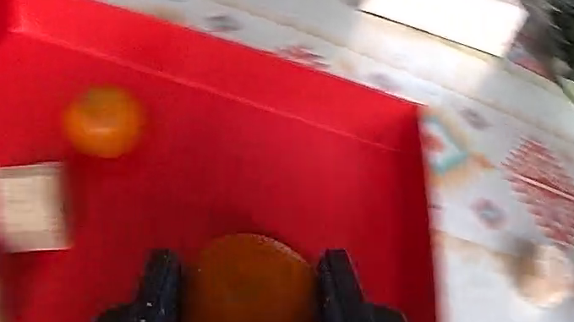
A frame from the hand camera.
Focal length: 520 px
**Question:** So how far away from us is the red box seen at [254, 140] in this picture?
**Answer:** 259 mm

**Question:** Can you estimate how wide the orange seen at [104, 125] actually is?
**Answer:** 35 mm

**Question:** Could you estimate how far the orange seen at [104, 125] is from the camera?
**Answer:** 208 mm

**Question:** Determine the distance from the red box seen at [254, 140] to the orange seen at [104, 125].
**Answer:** 80 mm

